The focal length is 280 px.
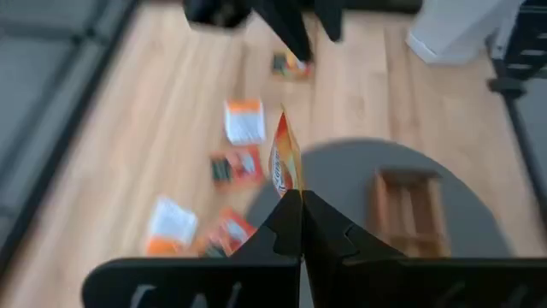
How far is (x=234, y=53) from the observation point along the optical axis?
53.6 centimetres

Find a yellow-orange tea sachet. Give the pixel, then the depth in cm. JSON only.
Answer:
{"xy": [284, 164], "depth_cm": 13.0}

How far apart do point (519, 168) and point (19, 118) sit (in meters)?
2.105

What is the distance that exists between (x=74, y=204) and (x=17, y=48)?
2036mm

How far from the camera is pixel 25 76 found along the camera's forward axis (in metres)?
1.643

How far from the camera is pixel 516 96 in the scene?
481 mm

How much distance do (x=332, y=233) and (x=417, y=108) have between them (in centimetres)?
47.5

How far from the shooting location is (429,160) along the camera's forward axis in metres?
0.428

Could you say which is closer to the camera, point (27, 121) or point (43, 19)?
point (27, 121)

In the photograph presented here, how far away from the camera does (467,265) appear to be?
35mm

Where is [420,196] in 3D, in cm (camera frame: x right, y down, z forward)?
(20.1, 5.5, 38.3)

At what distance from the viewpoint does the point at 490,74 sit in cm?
50.3

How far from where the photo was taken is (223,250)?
1.221ft

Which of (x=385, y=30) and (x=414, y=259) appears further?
(x=385, y=30)

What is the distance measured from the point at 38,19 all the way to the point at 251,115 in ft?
7.441

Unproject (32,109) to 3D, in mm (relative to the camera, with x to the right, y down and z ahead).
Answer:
(-1367, -266, 1536)

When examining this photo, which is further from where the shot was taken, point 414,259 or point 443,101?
point 443,101

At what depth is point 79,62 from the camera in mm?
1686
